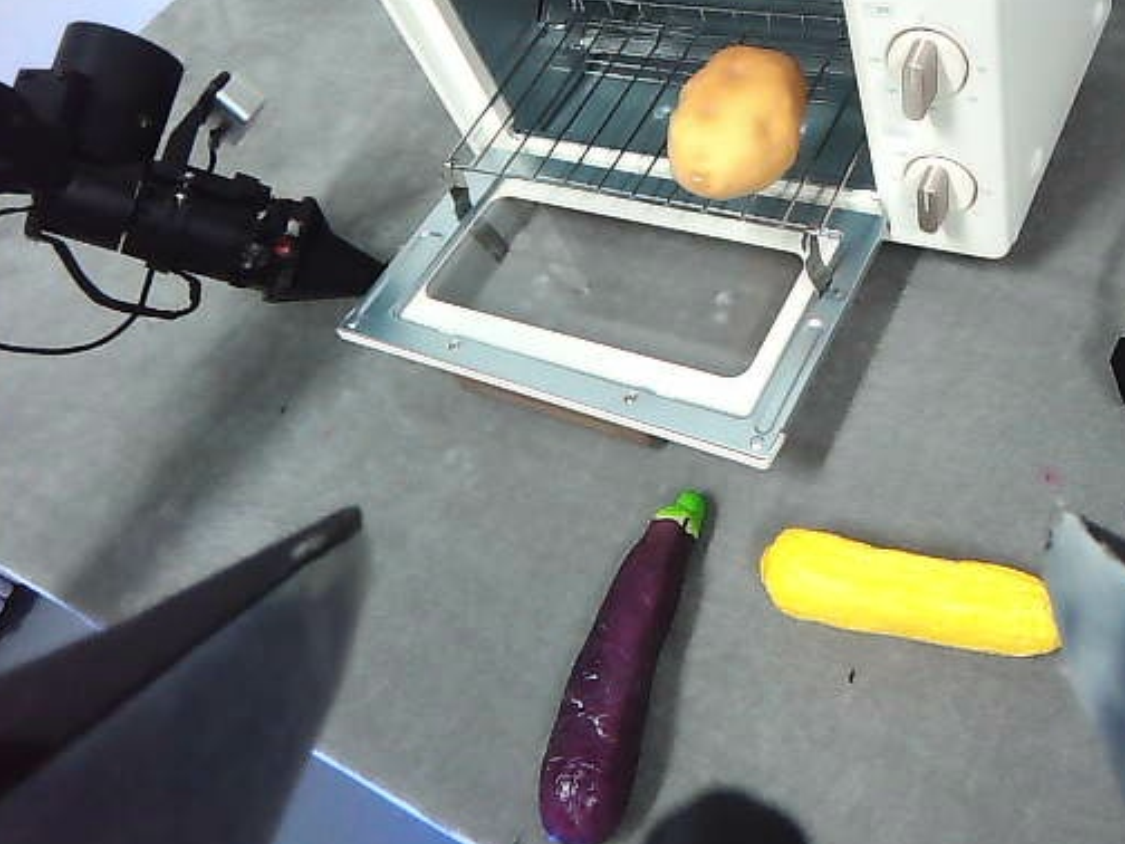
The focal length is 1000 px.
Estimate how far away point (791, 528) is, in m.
0.492
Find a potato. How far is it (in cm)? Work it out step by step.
Position in the image: (735, 123)
Edges: (722, 200), (750, 47)
Apparent size = sqrt((750 - 722)**2 + (200 - 47)**2) = 156 px
Physical size ~ 7.9 cm
Distance = focal length * physical size / apparent size = 1000 * 7.9 / 156 = 50.6 cm
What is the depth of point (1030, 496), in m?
0.471
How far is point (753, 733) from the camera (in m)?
0.437
